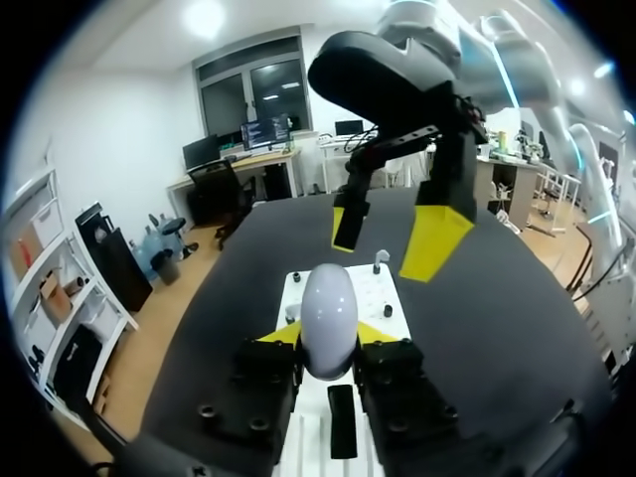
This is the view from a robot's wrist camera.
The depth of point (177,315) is 120.9 cm.
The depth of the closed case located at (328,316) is 7.1 cm.
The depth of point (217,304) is 29.3 cm.
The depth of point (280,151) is 216.5 cm.
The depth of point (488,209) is 133.9 cm.
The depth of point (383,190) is 63.1 cm.
